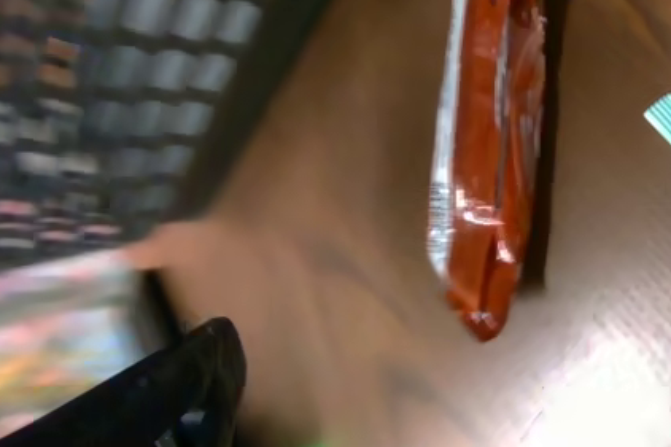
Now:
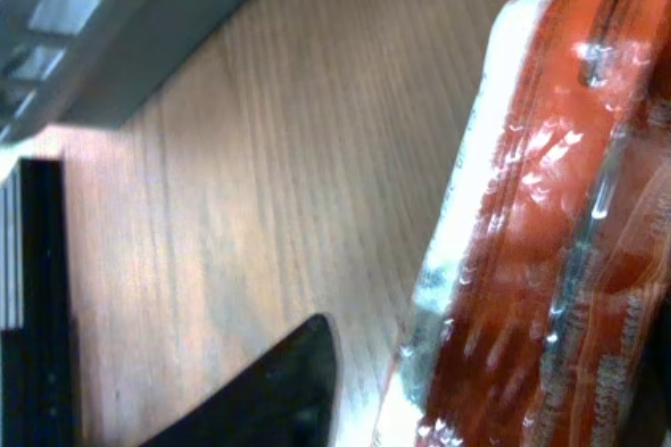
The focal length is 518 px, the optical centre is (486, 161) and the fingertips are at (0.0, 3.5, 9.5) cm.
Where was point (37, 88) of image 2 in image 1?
[169, 182]
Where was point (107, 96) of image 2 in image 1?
[203, 184]
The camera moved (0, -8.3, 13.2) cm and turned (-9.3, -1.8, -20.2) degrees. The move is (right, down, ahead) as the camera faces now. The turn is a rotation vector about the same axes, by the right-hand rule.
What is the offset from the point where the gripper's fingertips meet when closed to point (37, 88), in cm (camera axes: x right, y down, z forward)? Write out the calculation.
In image 1: (169, 182)
Lens distortion: small
Corrected for the turn = (169, 182) rotated by (9.3, 1.8, 20.2) degrees = (210, -9)
Parallax in x = 210 - 37 = 173 px
Pixels from centre = 210 - 486 = -276 px
Depth = (focal length × move right - pixels from centre × move ahead) / parallax = (518 × 0 - (-276) × 13.2) / 173 = (0 - (-3643.2)) / 173 = 3643.2 / 173 = 21.1 cm
Right of the camera ≈ -18.6 cm
Down from the camera ≈ -3.0 cm
From the fingertips = (right, down, depth) - fingertips = (-18.6, -3.0, 21.1) - (0.0, 3.5, 9.5) = (-18.6, -6.5, 11.6) cm
If I closed now, would that point be between the fingertips? no
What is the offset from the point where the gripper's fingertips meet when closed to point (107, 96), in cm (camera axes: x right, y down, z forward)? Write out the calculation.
In image 1: (203, 184)
Lens distortion: small
Corrected for the turn = (203, 184) rotated by (9.3, 1.8, 20.2) degrees = (242, 4)
Parallax in x = 242 - 107 = 135 px
Pixels from centre = 242 - 486 = -244 px
Depth = (focal length × move right - pixels from centre × move ahead) / parallax = (518 × 0 - (-244) × 13.2) / 135 = (0 - (-3220.8)) / 135 = 3220.8 / 135 = 23.9 cm
Right of the camera ≈ -17.7 cm
Down from the camera ≈ -3.1 cm
From the fingertips = (right, down, depth) - fingertips = (-17.7, -3.1, 23.9) - (0.0, 3.5, 9.5) = (-17.7, -6.6, 14.4) cm
If I closed now, would that point be between the fingertips? no
